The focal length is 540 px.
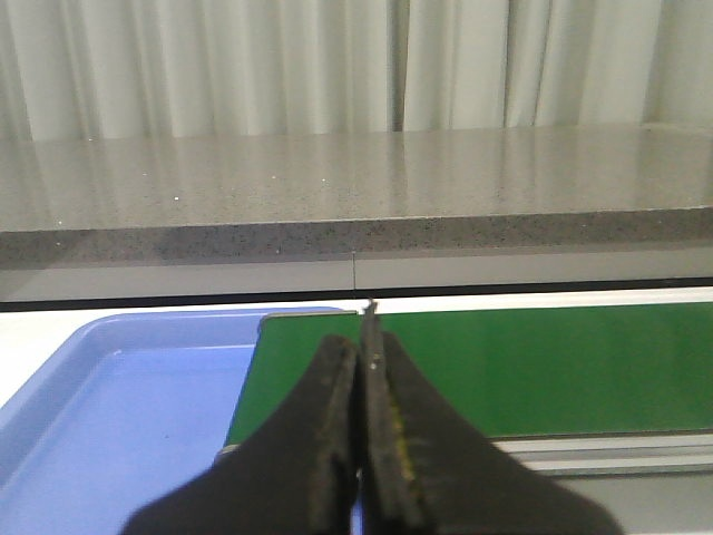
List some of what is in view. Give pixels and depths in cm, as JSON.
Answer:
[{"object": "belt", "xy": [535, 362], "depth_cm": 37.2}, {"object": "blue tray", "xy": [121, 412], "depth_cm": 43.8}]

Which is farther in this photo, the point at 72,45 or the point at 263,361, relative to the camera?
the point at 72,45

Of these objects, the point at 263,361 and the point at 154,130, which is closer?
the point at 263,361

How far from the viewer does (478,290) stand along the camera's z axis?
643 millimetres

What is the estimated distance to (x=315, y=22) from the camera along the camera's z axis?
110.8 centimetres

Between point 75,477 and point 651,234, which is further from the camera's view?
point 651,234

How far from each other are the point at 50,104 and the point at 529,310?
1.112 meters

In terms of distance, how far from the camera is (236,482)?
0.063 m

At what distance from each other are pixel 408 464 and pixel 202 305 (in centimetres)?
60.2

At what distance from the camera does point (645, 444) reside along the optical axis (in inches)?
11.94

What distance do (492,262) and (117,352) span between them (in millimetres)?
406

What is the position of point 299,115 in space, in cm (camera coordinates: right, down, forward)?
(-12.8, -28.0, 120.2)

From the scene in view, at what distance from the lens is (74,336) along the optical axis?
49.6 cm

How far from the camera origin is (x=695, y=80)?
119.4cm

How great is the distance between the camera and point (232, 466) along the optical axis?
0.066 meters

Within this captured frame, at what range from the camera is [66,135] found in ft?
3.872

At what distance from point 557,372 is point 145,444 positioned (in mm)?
296

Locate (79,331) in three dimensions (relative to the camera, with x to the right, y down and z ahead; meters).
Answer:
(-0.254, 0.081, 0.505)
